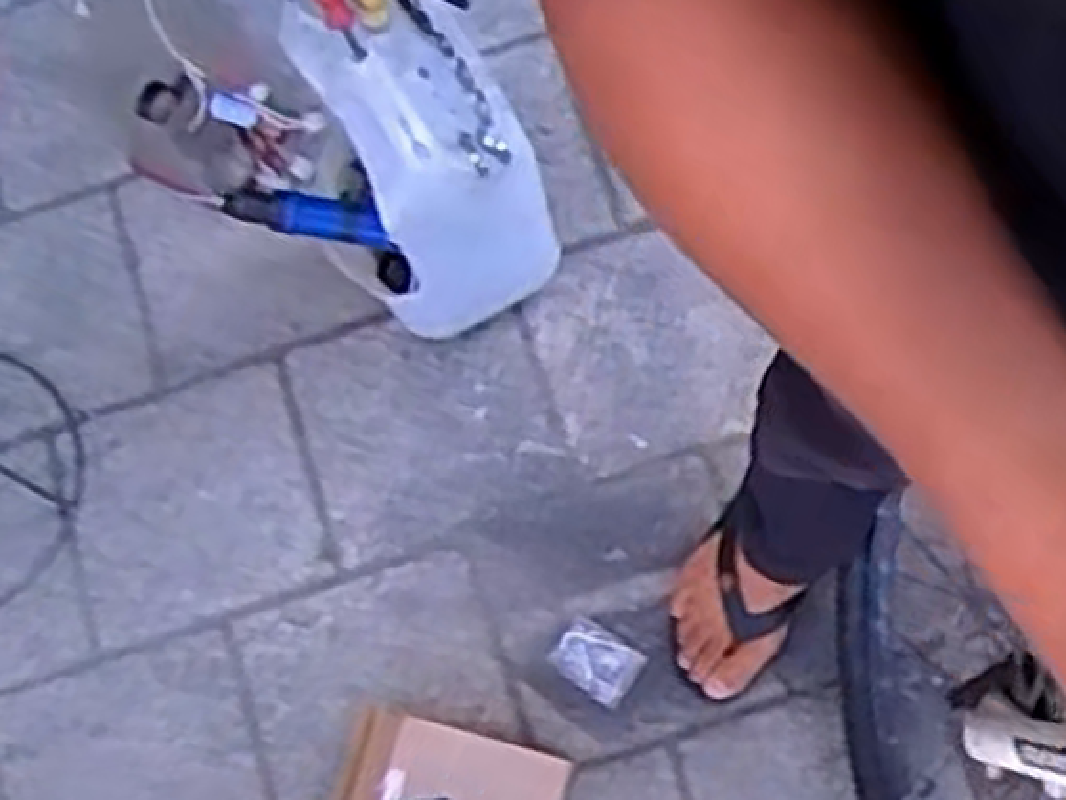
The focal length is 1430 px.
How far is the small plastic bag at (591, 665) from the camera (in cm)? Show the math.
Endpoints: (559, 637), (633, 688)
True size ≈ 8.6 cm
Size in the image = √((633 - 559)² + (688 - 637)²) = 90 px
Depth = focal length · true size / size in the image = 1430 · 8.6 / 90 = 136.6 cm
